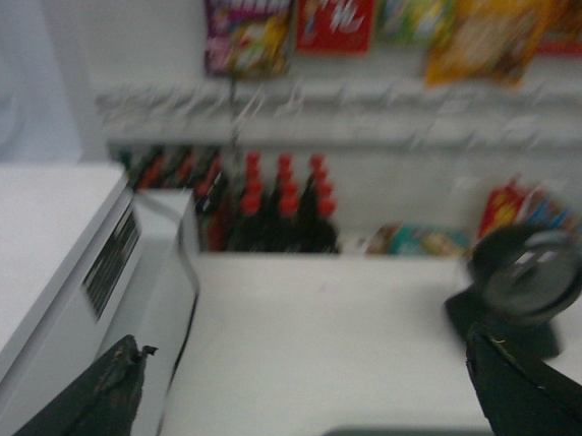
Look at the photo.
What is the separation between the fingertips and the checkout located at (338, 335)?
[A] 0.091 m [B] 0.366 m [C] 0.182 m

B

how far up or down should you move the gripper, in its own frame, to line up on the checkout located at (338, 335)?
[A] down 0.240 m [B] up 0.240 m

A

